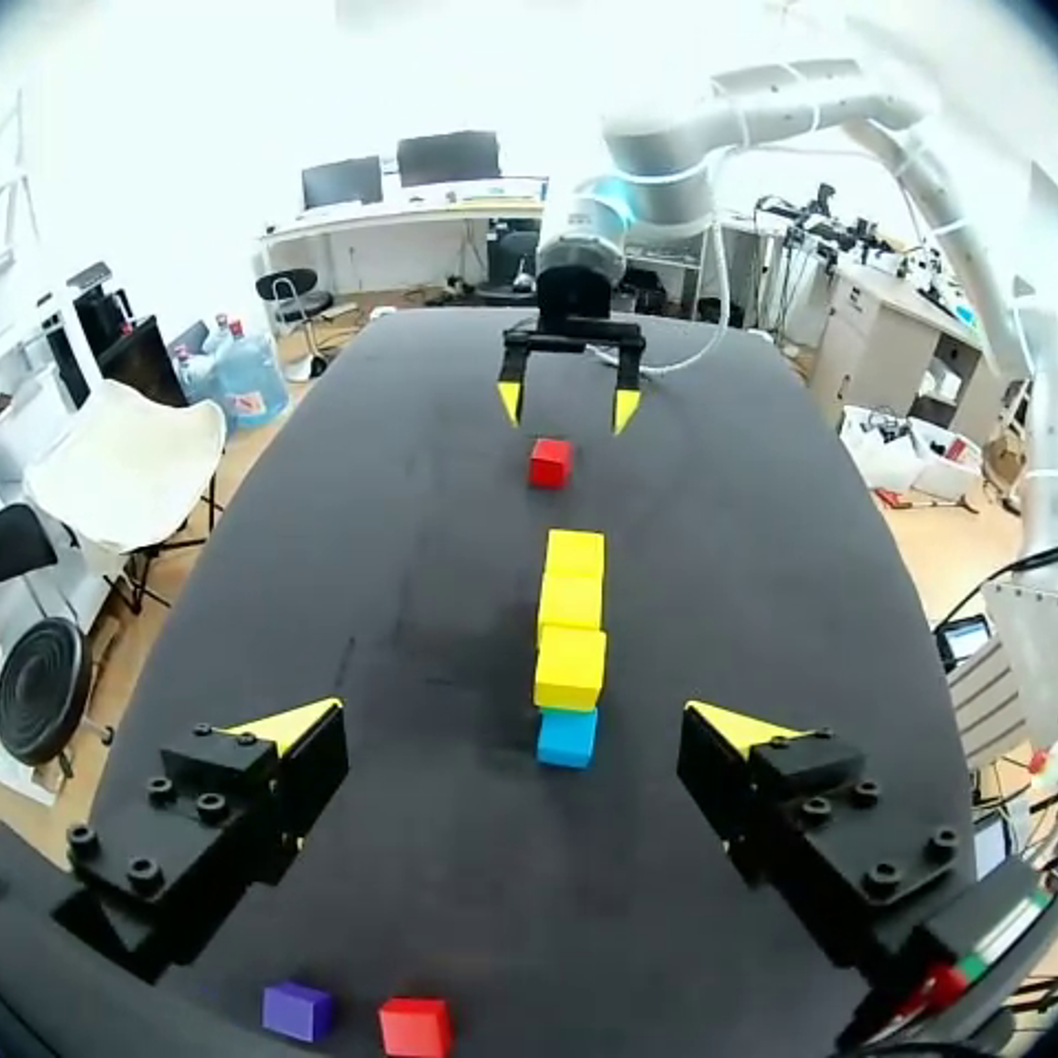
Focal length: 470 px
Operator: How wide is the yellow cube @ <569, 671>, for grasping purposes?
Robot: 2.9 cm
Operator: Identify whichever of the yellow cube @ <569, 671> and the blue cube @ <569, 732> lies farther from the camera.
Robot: The blue cube
